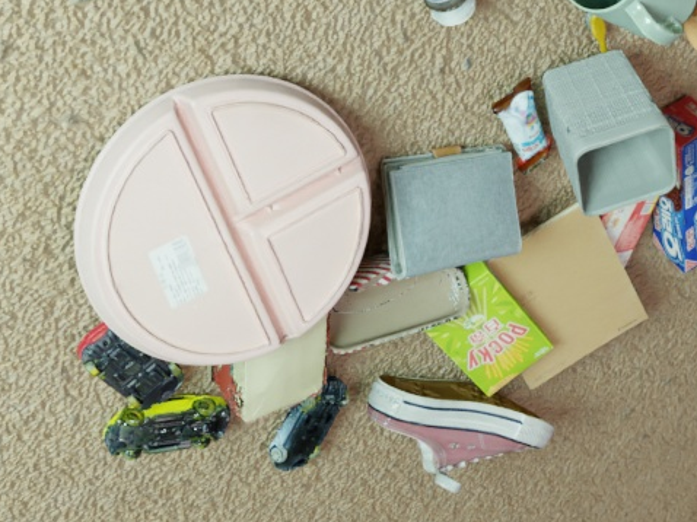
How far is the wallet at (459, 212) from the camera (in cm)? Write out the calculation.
Edge pixels: (385, 219), (516, 203)
Actual size: about 11.5 cm
Size in the image = sqrt((516 - 385)^2 + (219 - 203)^2) = 132 px
Focal length: about 1340 px
Depth = focal length * actual size / size in the image = 1340 * 11.5 / 132 = 116.7 cm
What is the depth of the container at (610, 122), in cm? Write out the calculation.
Edge pixels: (586, 57), (631, 205)
Actual size: about 13.7 cm
Size in the image = sqrt((631 - 586)^2 + (205 - 57)^2) = 155 px
Depth = focal length * actual size / size in the image = 1340 * 13.7 / 155 = 118.4 cm
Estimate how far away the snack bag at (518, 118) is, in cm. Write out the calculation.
Edge pixels: (510, 91), (539, 161)
Actual size: about 6.7 cm
Size in the image = sqrt((539 - 510)^2 + (161 - 91)^2) = 76 px
Depth = focal length * actual size / size in the image = 1340 * 6.7 / 76 = 118.1 cm
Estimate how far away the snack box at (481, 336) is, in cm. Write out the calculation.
Edge pixels: (462, 268), (539, 359)
Actual size: about 11.7 cm
Size in the image = sqrt((539 - 462)^2 + (359 - 268)^2) = 119 px
Depth = focal length * actual size / size in the image = 1340 * 11.7 / 119 = 131.7 cm
